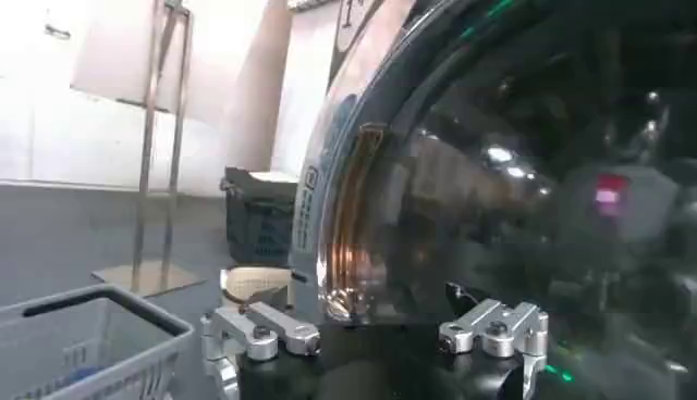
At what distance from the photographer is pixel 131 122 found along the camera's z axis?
282.3cm

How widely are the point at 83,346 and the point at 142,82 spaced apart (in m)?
0.92

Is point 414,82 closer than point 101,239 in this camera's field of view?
Yes

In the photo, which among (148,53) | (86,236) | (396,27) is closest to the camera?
(396,27)

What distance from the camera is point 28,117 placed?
8.211 ft

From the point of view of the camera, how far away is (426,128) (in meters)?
0.37

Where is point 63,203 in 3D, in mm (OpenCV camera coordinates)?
(-1804, -21, 2225)

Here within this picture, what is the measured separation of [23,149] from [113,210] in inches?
35.83

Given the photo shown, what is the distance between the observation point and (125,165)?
2.86 m

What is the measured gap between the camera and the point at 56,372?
0.74 m

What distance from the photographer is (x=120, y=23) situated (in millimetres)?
1175

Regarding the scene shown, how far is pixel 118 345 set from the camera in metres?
0.78

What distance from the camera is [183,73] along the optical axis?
1.36 m

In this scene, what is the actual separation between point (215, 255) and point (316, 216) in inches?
63.20

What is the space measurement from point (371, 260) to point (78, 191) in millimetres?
3019

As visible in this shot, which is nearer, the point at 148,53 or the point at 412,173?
the point at 412,173

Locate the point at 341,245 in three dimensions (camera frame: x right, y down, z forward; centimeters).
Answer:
(-1.2, 4.0, 37.7)

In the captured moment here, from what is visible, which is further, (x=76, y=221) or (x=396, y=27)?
(x=76, y=221)

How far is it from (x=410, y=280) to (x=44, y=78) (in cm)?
320.9

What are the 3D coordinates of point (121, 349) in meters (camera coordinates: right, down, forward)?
(-0.506, 0.311, 0.780)

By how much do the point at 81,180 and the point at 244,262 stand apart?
194.8cm

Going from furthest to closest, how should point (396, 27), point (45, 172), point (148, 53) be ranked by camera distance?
point (45, 172)
point (148, 53)
point (396, 27)

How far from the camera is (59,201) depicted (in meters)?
2.26
